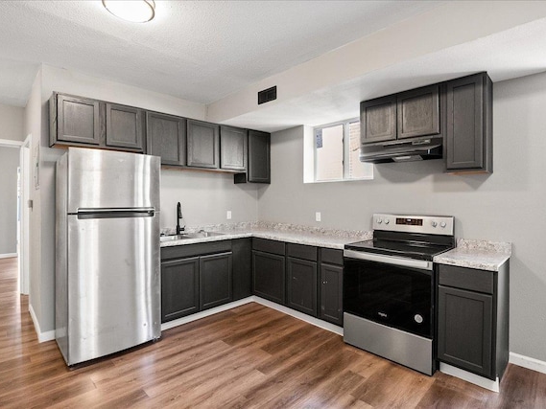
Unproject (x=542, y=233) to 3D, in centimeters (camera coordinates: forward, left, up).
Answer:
(236, -207, -22)

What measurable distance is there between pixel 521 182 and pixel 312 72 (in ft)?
6.43

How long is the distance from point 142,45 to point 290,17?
1.25 m

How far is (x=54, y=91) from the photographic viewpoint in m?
2.93

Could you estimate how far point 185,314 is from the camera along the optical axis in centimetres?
335

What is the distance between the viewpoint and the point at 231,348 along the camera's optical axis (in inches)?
111

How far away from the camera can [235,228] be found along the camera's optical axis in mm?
4553

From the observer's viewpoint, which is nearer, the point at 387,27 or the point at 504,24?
the point at 504,24

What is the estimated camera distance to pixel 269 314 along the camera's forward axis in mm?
3630

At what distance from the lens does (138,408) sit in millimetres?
2017

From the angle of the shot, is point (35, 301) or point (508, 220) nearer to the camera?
point (508, 220)

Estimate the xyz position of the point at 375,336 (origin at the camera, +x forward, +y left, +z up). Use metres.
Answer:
(2.66, -0.88, -1.14)

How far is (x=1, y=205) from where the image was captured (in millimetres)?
6863

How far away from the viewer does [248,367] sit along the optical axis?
8.22 feet

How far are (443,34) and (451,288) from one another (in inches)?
69.4

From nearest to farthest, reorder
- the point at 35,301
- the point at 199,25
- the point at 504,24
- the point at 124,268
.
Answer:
the point at 504,24, the point at 199,25, the point at 124,268, the point at 35,301

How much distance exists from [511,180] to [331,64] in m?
1.76

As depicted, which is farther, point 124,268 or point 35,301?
point 35,301

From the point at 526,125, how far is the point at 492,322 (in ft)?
5.08

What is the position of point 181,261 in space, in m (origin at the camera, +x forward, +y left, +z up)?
(3.32, 0.97, -0.60)

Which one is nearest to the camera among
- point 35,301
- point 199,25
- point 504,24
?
point 504,24

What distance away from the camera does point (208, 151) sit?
391cm

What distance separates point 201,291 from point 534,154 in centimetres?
333
